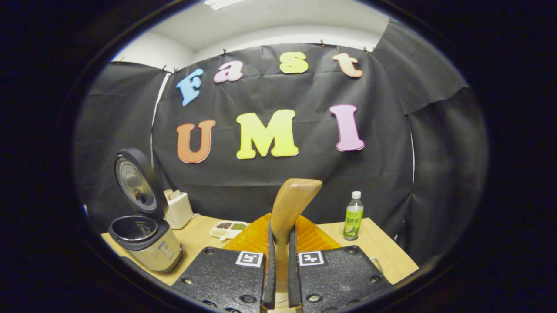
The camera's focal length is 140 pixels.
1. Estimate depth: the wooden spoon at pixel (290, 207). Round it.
4 in
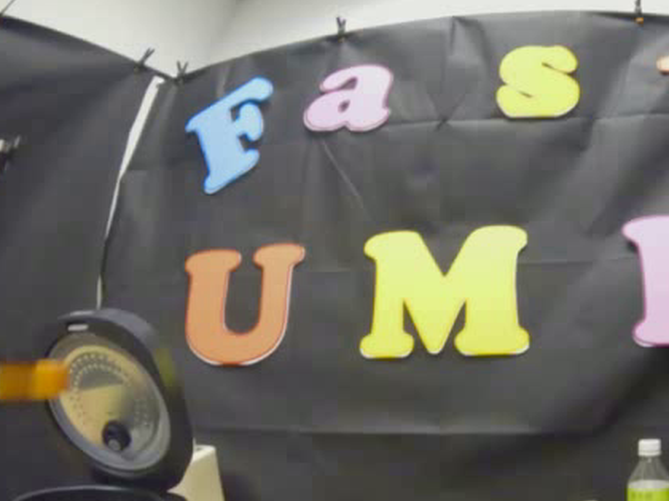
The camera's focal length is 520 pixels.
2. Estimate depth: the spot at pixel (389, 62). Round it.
48 in
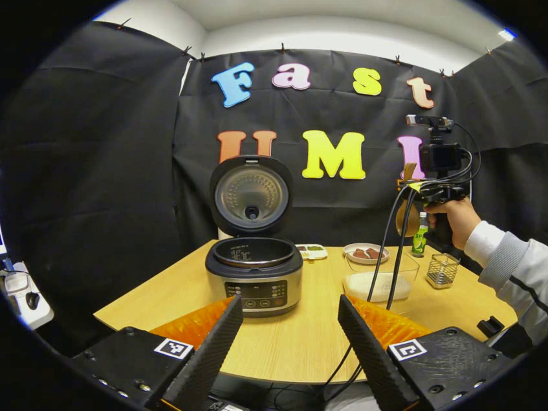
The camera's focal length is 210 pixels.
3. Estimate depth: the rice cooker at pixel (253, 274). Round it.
14 in
